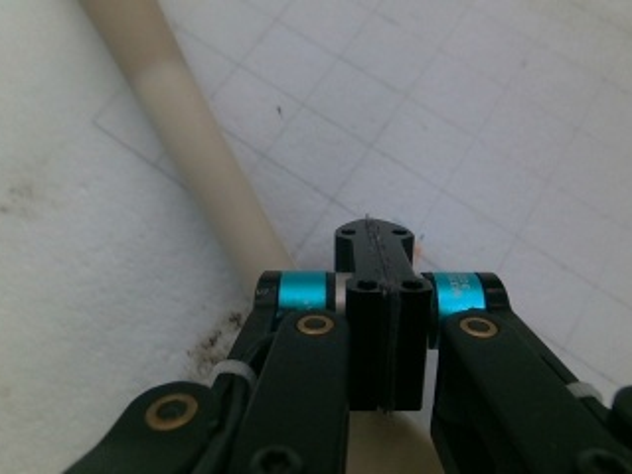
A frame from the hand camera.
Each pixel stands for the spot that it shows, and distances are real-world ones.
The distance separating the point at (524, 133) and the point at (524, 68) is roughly 0.022 m.
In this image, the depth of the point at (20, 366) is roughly 0.110 m.
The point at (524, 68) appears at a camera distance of 0.129 m.
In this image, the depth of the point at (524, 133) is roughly 0.124 m.
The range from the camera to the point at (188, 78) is 0.130 m.
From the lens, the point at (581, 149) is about 0.123 m away.
